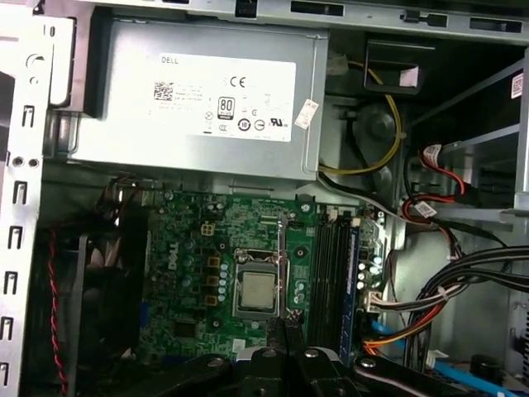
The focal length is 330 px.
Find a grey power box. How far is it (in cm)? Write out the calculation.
Location: (208, 98)
Edges: (105, 90), (321, 109)
Size in pixels = sqrt((321 - 105)^2 + (109 - 90)^2) = 217 px
True size ≈ 11.6 cm
Distance from the camera = focal length * true size / size in pixels = 330 * 11.6 / 217 = 17.6 cm
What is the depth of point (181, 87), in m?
0.173
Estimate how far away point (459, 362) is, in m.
0.325
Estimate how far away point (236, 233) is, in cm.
31.5
